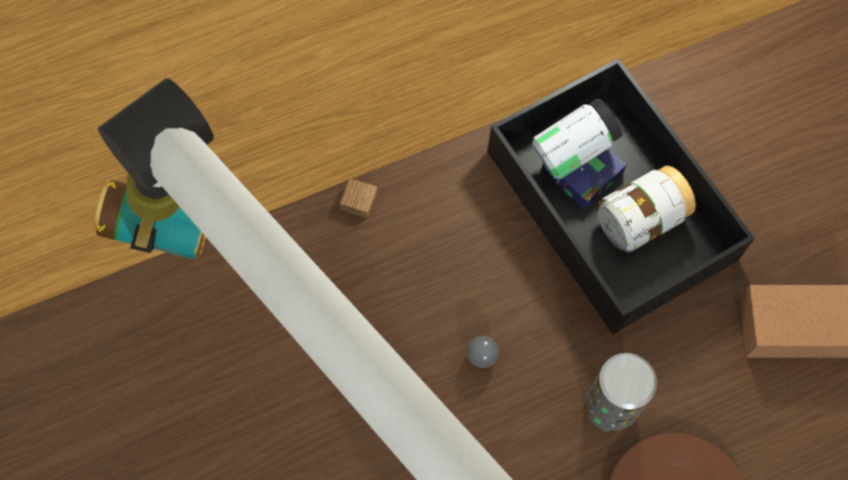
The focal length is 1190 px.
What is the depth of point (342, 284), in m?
1.527
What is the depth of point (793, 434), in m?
1.466
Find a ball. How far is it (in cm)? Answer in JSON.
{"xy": [482, 351], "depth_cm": 145.7}
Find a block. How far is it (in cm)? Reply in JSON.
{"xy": [358, 198], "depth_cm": 155.3}
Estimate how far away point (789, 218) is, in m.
1.577
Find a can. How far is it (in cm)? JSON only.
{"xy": [620, 392], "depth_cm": 135.5}
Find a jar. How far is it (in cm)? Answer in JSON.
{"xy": [577, 138], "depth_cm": 150.1}
